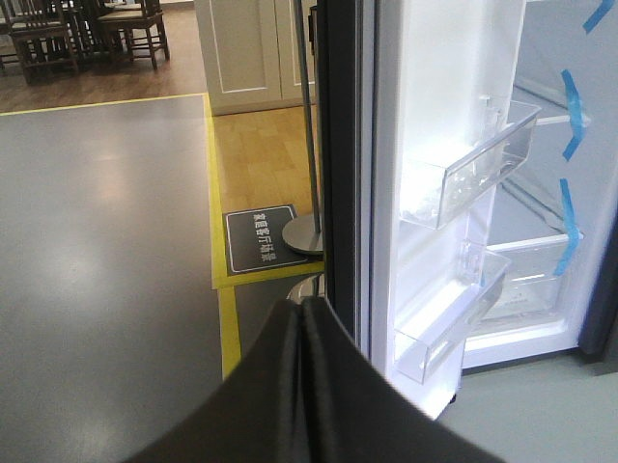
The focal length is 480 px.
> How far is the point at (369, 348) from where the picture was taken in m? Leave out the unit.
0.79
> Is the point at (589, 403) nearer the camera than the floor sign at (260, 236), or is it the reverse?
point at (589, 403)
> Can you see whether the point at (476, 24) or the point at (163, 251) is farther from the camera?
point at (163, 251)
> Report the depth value at the point at (165, 248). Give it in m. Leave out the unit.
2.01
> Is the point at (156, 201) more in the foreground than the point at (605, 162)? True or false?
false
> Give the 3D distance separating the floor sign at (260, 236) and the point at (156, 201). Give it in m. Leave out the unit.
0.65
